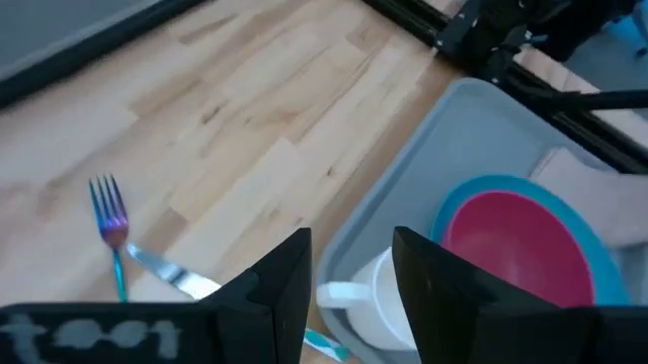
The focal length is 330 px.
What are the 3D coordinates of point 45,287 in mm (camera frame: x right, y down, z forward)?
(-240, 88, 277)

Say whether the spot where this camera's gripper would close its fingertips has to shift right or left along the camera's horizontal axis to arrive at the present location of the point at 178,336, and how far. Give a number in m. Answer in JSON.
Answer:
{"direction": "left", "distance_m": 0.026}

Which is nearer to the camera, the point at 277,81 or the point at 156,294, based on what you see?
the point at 156,294

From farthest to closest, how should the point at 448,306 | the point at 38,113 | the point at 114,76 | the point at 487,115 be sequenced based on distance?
the point at 487,115 > the point at 114,76 > the point at 38,113 > the point at 448,306

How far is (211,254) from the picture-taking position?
1.057ft

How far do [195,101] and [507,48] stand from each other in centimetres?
48.3

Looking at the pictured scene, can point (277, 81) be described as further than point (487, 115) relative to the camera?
No

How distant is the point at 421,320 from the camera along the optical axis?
0.084 metres

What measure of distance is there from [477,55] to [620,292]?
383mm

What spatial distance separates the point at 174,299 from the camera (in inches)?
11.68

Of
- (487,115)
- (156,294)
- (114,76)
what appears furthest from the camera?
(487,115)

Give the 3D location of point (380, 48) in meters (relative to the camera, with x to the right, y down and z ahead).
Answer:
(0.086, -0.221, 0.524)

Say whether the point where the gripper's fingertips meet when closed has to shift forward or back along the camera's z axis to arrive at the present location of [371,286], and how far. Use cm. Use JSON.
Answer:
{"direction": "forward", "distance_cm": 15.1}

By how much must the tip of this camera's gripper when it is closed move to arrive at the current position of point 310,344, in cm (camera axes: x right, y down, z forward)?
(-2.5, 12.9, 19.4)

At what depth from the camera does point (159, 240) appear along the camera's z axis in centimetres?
31.6

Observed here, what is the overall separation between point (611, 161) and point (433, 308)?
2.128 feet

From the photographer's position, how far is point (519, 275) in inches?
15.05

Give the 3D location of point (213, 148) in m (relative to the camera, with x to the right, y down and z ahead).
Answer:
(-0.129, -0.042, 0.373)

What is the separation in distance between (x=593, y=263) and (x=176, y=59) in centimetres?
57.2

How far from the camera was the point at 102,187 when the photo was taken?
32.3 cm

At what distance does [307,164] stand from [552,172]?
37.1cm

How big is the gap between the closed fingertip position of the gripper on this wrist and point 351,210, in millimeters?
273

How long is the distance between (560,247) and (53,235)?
0.529m

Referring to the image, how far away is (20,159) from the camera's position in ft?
1.038

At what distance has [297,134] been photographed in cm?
41.0

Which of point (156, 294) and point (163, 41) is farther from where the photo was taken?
point (163, 41)

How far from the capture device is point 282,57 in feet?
1.520
